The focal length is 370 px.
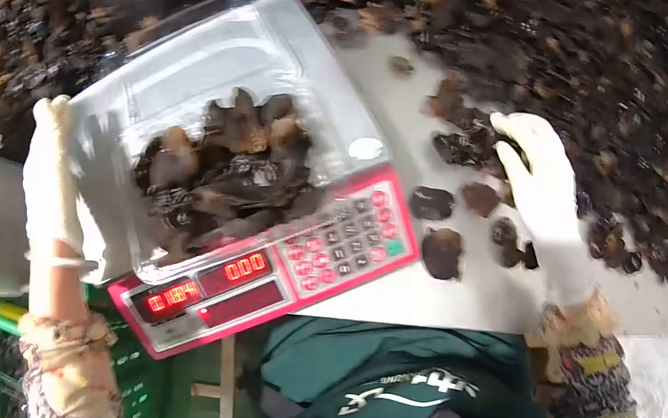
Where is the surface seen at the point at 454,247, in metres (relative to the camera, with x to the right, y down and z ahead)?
(0.132, 0.038, 0.381)

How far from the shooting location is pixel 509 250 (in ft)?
1.289

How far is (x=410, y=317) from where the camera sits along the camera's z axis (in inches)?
15.77

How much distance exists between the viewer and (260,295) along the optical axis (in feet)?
1.135

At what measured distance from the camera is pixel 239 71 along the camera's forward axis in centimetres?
30.4

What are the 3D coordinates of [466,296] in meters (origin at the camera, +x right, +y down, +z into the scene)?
(0.158, 0.095, 0.401)

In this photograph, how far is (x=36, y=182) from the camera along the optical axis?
206 millimetres

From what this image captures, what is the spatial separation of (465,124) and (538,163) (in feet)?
0.439

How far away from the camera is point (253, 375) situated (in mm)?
448

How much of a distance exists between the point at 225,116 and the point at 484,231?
0.996 ft

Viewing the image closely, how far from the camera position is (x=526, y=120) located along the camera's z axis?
0.328 meters

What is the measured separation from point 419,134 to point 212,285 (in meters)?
0.287

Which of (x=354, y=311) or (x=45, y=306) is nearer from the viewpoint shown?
(x=45, y=306)

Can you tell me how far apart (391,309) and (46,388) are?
1.142 ft

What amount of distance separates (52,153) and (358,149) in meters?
0.241

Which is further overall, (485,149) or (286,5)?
(485,149)

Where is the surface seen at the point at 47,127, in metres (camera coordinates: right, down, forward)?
(-0.200, -0.067, 0.203)

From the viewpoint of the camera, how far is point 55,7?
12.36 inches

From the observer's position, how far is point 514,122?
33.2 cm

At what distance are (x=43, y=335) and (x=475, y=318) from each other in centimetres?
43.0

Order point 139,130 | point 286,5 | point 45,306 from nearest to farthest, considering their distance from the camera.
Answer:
1. point 45,306
2. point 139,130
3. point 286,5

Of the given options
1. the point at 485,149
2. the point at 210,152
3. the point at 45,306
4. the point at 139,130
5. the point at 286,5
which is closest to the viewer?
the point at 45,306

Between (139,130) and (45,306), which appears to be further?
(139,130)
